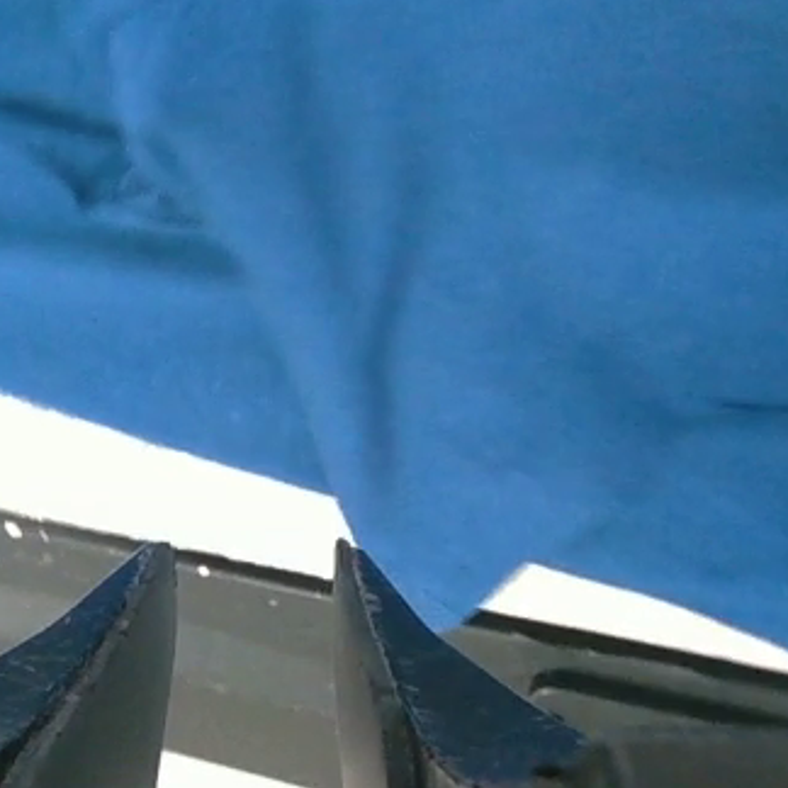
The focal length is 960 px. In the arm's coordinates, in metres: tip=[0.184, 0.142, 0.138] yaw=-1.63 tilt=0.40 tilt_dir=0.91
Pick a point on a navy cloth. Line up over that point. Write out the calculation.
Navy cloth: at (565, 220)
Going straight down, the gripper lands at: (425, 252)
Gap right in the picture ≈ 0.031 m
Gap up in the picture ≈ 0.011 m
Picture right, in the arm's axes = (cos(yaw), sin(yaw)) = (cos(-1.63), sin(-1.63)) = (-0.059, -0.998)
Picture up, in the arm's axes = (-sin(yaw), cos(yaw)) = (0.998, -0.059)
Move = gap right × picture right + gap up × picture up = 0.031 × (-0.059, -0.998) + 0.011 × (0.998, -0.059) = (0.009, -0.032) m
New position = tip + move = (0.184, 0.142) + (0.009, -0.032) = (0.193, 0.110) m
Distance to move = √(0.009² + (-0.032)²) = 0.033 m
Lined up to begin with (within 0.02 m)? 0.033 ≥ 0.02, so no
